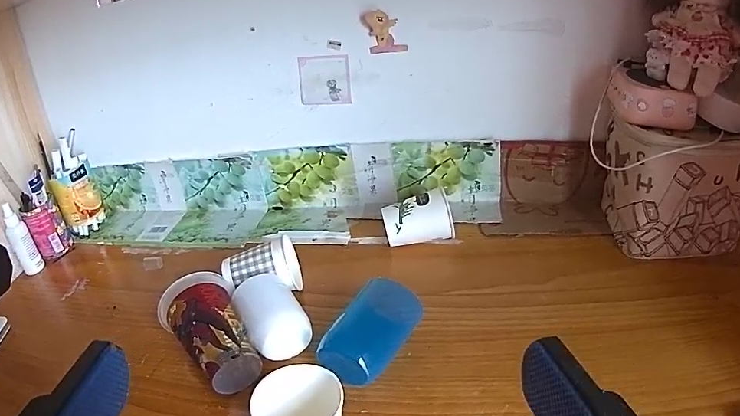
> Suppose the image is mirrored top-to-bottom; is the blue cup seen at (371, 339) then positioned lower in it than the white printed cup seen at (417, 217)?
no
> If I drag the white printed cup seen at (417, 217) straight toward the doll, which way does it move in the image, left or right?
right
> Say the red patterned cup seen at (210, 329) is blown leftward. Does it drift toward the middle or the edge of the image?
the edge
> From the camera, which is not to the right of the other, the checked cup seen at (260, 263) or the white printed cup seen at (417, 217)?
the checked cup
> Suppose an object were set at the exact midpoint of the red patterned cup seen at (210, 329) and the doll. Would it show up left of the red patterned cup seen at (210, 329) in the image?
no
